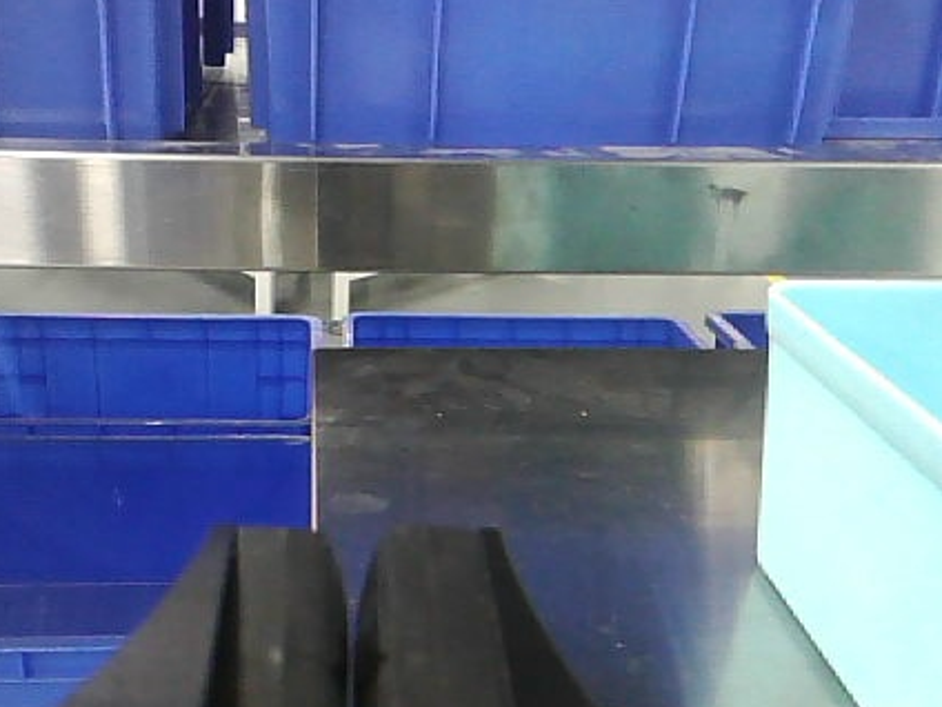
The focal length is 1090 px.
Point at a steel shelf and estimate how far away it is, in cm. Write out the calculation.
Location: (301, 207)
Opposite edges: (341, 270), (342, 161)
Span in the image = √((342 − 341)² + (270 − 161)²) = 109 px
Actual span ≈ 5.6 cm
Distance = focal length × actual span ÷ span in the image = 1090 × 5.6 ÷ 109 = 56.0 cm
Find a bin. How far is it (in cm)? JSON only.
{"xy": [920, 545], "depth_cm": 28.3}
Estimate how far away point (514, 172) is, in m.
0.554
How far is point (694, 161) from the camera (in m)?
0.556
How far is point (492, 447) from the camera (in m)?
0.498
